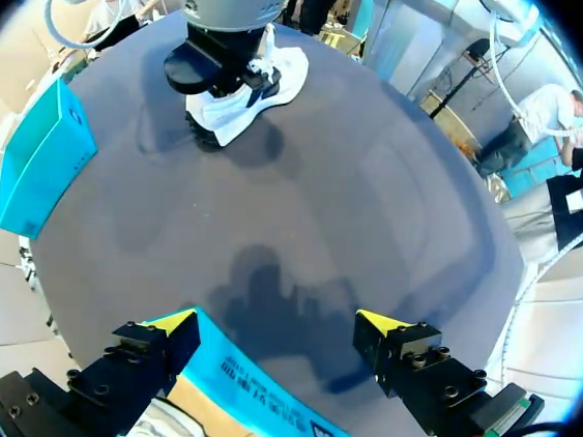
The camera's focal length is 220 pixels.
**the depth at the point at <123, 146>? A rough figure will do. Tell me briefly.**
About 0.34m from the camera.

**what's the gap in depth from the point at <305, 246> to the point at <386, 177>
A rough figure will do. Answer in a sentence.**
I'd say 0.05m.

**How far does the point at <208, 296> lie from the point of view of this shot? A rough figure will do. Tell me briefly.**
Depth: 0.28m.

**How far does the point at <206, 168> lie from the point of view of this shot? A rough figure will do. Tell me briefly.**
Roughly 0.34m.

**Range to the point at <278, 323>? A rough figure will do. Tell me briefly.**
0.28m from the camera.

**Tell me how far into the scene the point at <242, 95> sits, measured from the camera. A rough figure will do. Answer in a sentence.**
It's 0.29m away.

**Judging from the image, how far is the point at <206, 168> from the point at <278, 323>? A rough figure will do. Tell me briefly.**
About 0.27m, straight-line.

